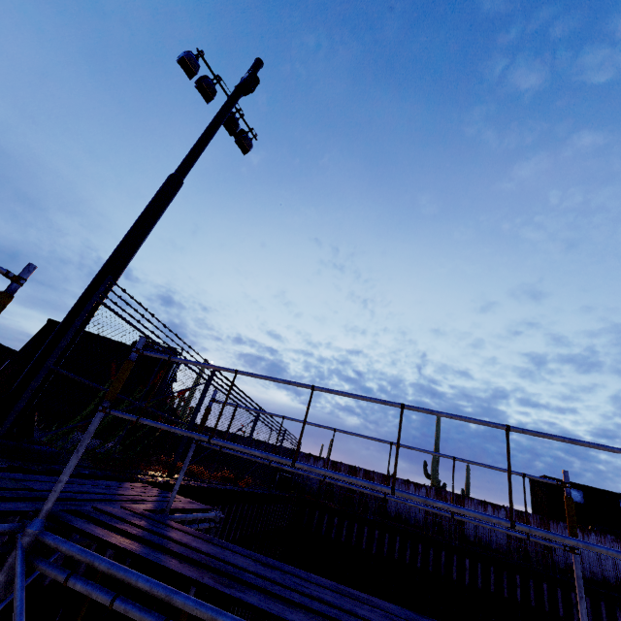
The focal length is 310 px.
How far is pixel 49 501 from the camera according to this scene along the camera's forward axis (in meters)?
2.11

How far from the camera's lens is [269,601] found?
188 cm

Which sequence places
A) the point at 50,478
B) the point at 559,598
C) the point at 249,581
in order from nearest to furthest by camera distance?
1. the point at 249,581
2. the point at 50,478
3. the point at 559,598

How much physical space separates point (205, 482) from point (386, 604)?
7.29 meters

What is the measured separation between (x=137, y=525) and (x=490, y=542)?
19901mm

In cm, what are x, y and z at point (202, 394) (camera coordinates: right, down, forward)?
(-274, 213, 788)

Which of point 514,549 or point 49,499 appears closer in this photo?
point 49,499

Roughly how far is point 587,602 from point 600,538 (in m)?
4.14

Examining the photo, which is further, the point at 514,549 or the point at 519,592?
the point at 514,549

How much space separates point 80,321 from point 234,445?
12.7 feet

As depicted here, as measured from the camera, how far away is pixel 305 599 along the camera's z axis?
2.10 m

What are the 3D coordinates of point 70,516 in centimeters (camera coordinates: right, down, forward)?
(-177, 152, 229)

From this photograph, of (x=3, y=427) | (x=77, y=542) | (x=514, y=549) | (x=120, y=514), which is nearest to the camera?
(x=77, y=542)

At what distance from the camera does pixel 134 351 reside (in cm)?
263

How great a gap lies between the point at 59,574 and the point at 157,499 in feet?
8.13

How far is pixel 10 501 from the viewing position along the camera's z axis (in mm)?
2398

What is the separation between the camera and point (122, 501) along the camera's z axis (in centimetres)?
347

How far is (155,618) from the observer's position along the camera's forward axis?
1.69m

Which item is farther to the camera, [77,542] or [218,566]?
[77,542]

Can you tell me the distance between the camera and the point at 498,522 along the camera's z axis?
166cm

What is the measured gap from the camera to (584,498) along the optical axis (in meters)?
20.0

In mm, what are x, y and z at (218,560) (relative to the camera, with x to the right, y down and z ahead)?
(-698, 1902, 2363)

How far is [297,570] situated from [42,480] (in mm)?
2735
